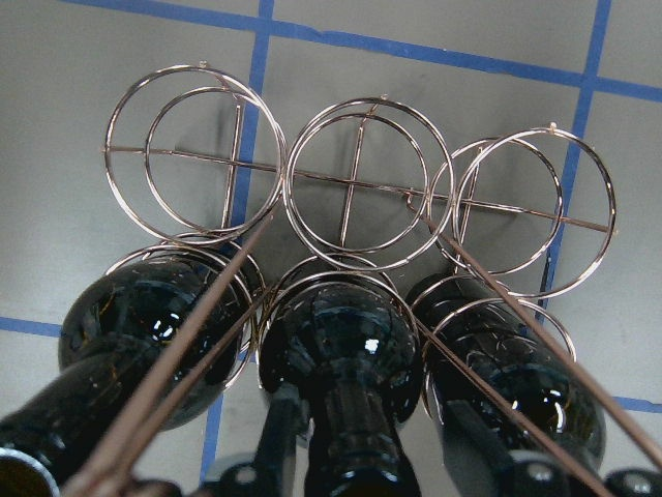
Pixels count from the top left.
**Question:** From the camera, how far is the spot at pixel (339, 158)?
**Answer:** approx. 344 millimetres

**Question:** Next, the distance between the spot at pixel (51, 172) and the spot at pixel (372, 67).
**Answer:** approx. 240 millimetres

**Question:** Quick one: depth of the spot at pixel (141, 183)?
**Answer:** approx. 342 millimetres

